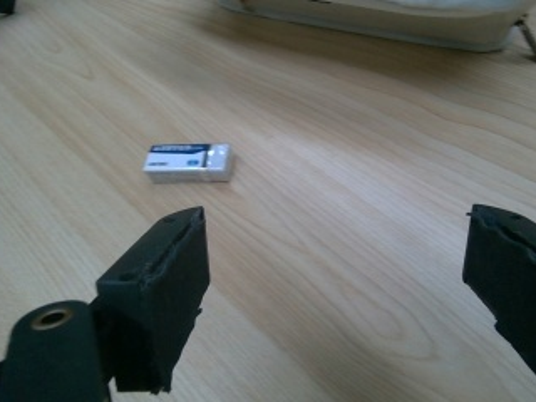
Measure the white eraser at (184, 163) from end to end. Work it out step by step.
True size ≈ 4.5 cm
Edges: (144, 163), (230, 163)
Size in pixels = 230 - 144 = 86 px
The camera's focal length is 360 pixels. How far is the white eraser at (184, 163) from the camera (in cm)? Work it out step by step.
Depth = focal length · true size / size in pixels = 360 · 4.5 / 86 = 18.8 cm
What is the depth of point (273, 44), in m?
0.245
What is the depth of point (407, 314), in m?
0.146
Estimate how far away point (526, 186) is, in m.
0.172
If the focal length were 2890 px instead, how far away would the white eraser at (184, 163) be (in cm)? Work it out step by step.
Depth = focal length · true size / size in pixels = 2890 · 4.5 / 86 = 151.2 cm
